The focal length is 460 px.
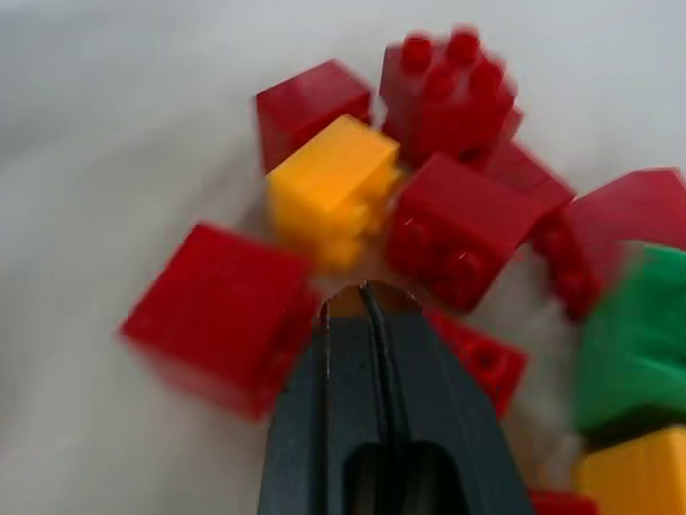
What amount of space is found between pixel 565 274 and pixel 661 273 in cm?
3.1

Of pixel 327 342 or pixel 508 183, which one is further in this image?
pixel 508 183

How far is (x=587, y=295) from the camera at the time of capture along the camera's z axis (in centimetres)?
12.2

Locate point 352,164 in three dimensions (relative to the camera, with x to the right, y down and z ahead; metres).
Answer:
(0.003, -0.025, 0.121)

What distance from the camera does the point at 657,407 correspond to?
92mm

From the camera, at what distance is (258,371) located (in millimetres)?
90

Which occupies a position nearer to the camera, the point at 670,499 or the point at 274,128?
the point at 670,499

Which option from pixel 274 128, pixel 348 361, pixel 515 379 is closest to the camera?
pixel 348 361

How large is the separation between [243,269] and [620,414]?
0.089 metres

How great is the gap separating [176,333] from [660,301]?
0.103 m

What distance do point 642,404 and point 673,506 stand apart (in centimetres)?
2.1

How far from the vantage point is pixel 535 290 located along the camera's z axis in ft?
0.446

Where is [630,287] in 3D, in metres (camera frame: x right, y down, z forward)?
(0.064, 0.007, 0.100)

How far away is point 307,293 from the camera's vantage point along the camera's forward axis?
0.100 meters

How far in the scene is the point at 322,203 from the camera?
0.113 meters

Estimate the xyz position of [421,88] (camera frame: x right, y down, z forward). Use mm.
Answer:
(23, -50, 135)

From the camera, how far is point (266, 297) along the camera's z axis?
0.097 metres

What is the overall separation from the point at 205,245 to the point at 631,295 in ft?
0.312

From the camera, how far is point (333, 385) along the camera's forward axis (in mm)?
62

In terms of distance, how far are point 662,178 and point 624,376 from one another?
74 mm

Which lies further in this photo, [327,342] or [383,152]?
[383,152]

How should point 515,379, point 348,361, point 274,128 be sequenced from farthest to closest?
point 274,128, point 515,379, point 348,361

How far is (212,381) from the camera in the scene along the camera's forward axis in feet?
0.304
